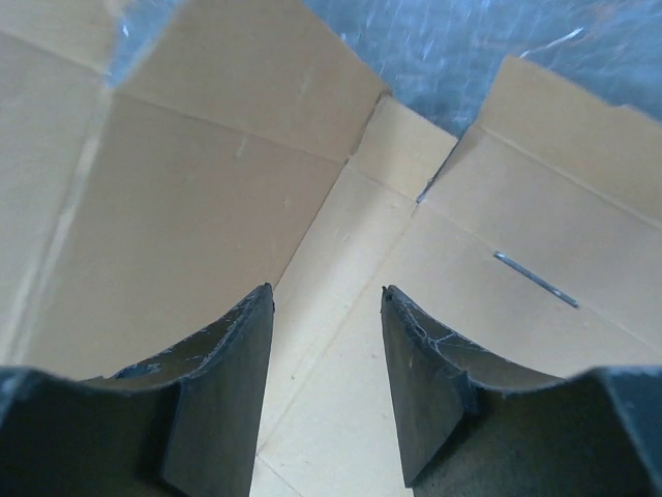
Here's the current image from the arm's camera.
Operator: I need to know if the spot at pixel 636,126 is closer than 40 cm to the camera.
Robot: Yes
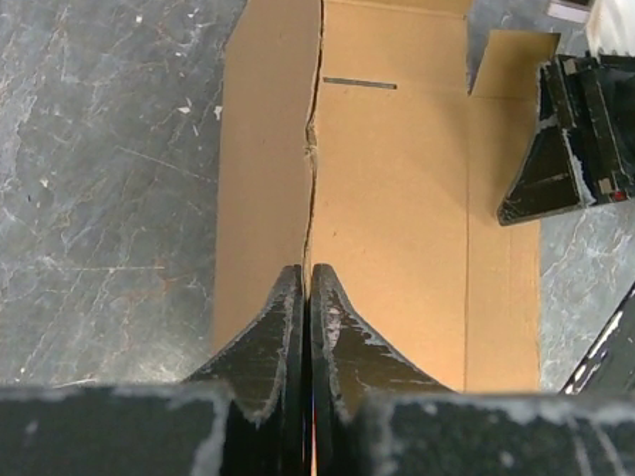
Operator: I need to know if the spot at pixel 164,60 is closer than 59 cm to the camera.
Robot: Yes
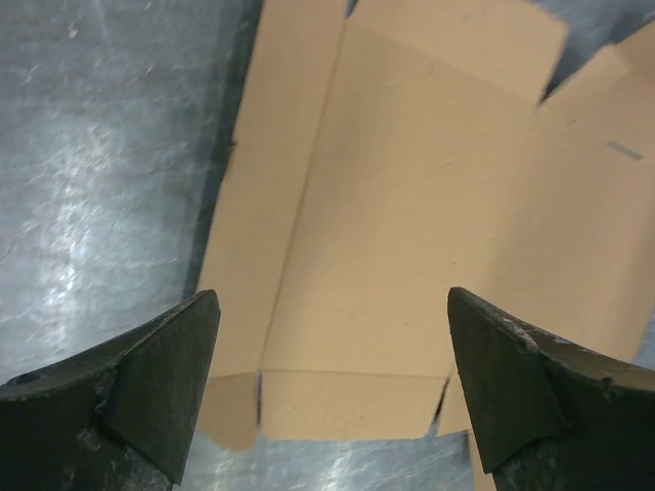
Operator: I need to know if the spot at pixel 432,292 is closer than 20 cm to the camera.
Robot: No
